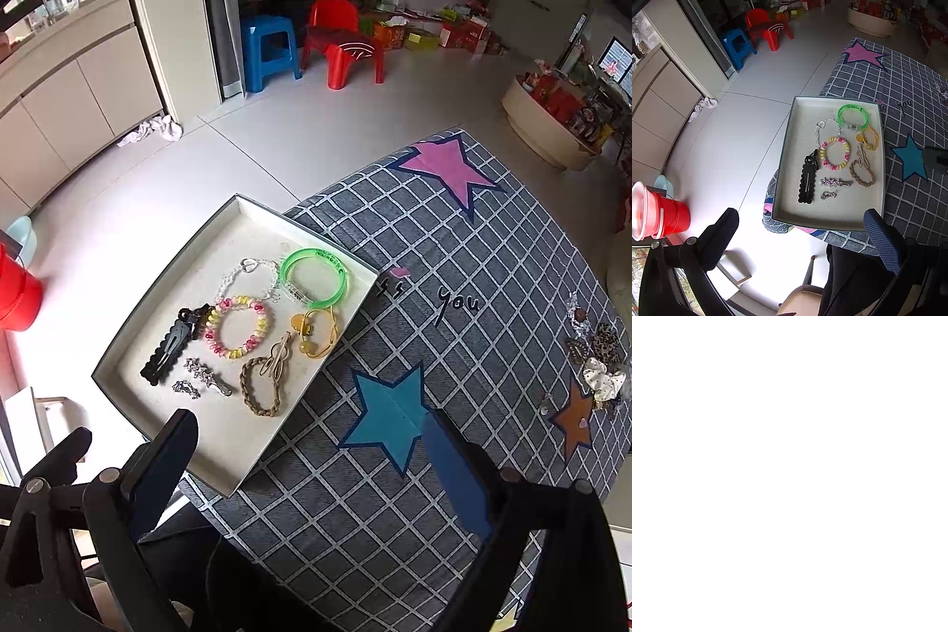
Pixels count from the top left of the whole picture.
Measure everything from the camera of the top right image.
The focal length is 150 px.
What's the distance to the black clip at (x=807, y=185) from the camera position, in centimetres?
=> 29.3 cm.
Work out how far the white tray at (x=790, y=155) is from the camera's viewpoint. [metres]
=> 0.329 m.
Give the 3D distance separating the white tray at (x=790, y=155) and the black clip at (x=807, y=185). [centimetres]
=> 7.6 cm.
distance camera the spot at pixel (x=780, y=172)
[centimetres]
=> 29.4 cm.
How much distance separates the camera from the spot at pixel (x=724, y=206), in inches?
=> 36.0 in.
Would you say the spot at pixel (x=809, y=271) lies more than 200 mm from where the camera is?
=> Yes.
